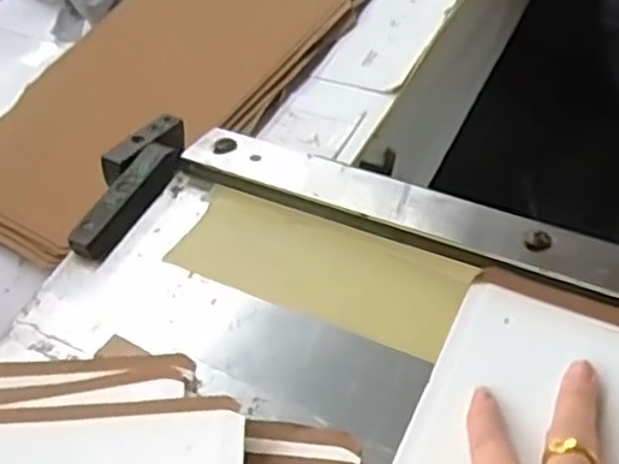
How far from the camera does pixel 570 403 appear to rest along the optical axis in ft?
1.060

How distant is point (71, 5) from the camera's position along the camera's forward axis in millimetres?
750

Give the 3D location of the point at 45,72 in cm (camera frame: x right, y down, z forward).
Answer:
(-23.9, -14.4, 69.4)

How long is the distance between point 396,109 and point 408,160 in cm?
8.4

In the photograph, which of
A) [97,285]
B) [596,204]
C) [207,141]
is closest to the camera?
[97,285]

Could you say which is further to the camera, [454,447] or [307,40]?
[307,40]

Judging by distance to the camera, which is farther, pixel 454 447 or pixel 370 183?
pixel 370 183

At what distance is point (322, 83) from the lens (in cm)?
66.2

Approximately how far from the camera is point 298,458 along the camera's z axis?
1.057 feet

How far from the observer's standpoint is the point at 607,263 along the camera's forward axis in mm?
372

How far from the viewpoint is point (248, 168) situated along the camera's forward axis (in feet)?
1.412

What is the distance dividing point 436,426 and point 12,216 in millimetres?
391

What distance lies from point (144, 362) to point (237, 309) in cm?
5.2

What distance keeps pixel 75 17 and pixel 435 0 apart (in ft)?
1.166

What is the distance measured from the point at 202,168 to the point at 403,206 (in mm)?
117

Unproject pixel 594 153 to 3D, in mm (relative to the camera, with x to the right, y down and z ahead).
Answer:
(405, -112, 1092)

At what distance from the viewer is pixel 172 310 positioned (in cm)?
38.9

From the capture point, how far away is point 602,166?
109.3cm

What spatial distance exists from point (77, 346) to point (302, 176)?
148 mm

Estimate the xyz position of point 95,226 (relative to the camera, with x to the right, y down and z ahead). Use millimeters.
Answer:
(-114, -3, 411)

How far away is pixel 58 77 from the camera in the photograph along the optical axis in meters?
0.682

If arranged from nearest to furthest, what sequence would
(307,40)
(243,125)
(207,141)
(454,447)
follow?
1. (454,447)
2. (207,141)
3. (243,125)
4. (307,40)

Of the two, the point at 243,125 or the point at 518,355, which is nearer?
the point at 518,355
